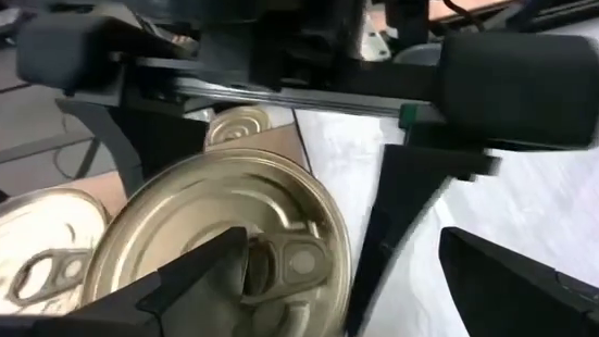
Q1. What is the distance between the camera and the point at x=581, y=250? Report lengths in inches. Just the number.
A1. 10.5

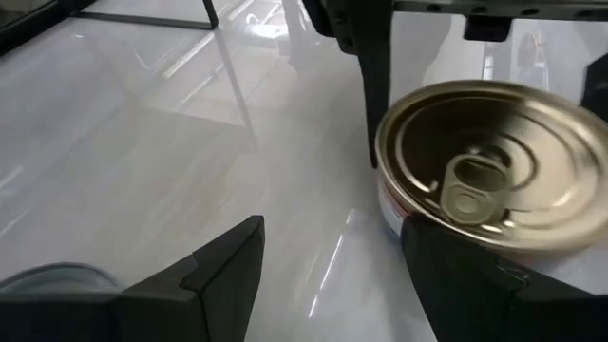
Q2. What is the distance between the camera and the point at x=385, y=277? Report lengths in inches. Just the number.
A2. 5.3

